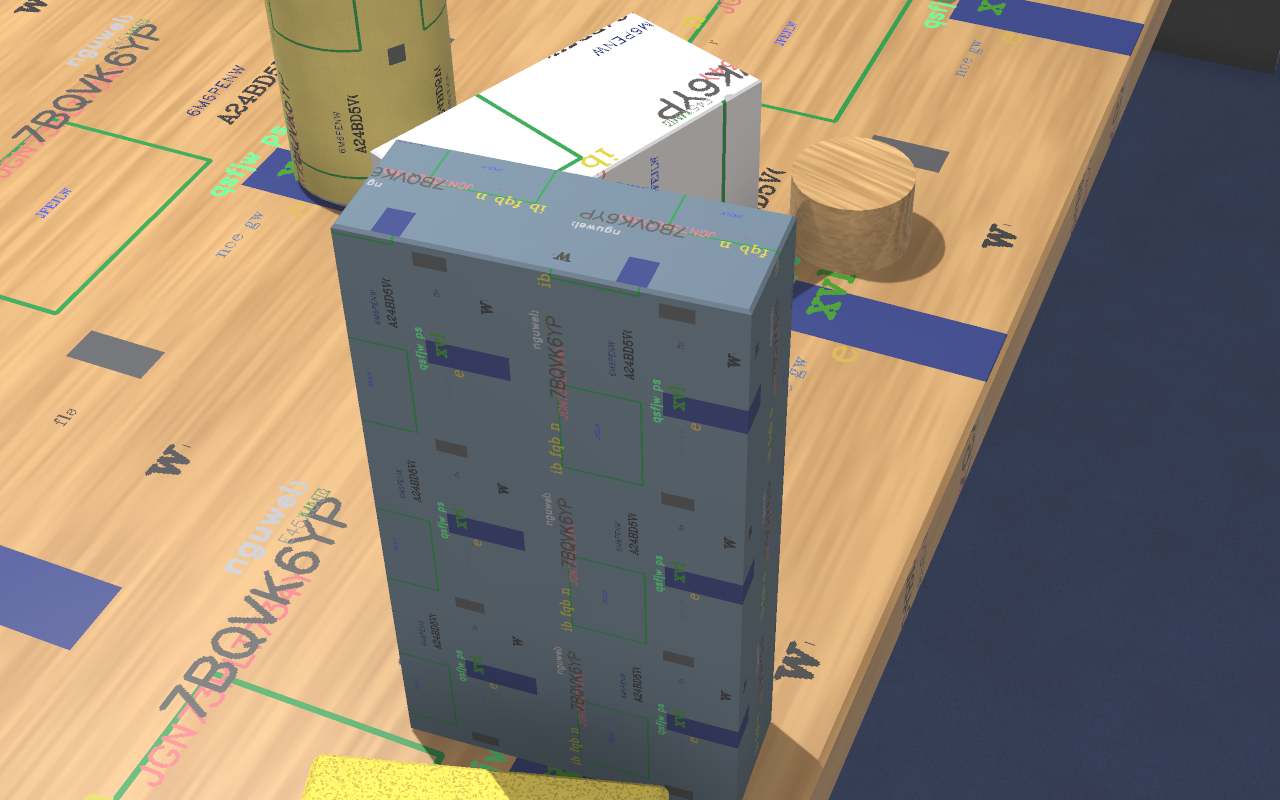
**Question:** Between the cylinder at (x=852, y=204) and the box at (x=575, y=459), what's closest to the camera?
**Answer:** box

**Question:** distance camera pixel (x=1013, y=725)
Use millimeters. Just the number.
**Answer:** 1385

**Question:** Does pixel (x=438, y=171) lie farther from the camera than pixel (x=600, y=86)? Yes or no?
**Answer:** no

**Question:** Which of pixel (x=1191, y=529) and pixel (x=569, y=683) is the camera farther from?
**Answer:** pixel (x=1191, y=529)

**Question:** I need the actual distance from the box at (x=575, y=459) to the cylinder at (x=852, y=204), not the on-screen one. Use millimeters. Just the number.
**Answer:** 263

**Question:** Check: pixel (x=400, y=510) nearer than 860mm to camera? Yes or no?
**Answer:** yes

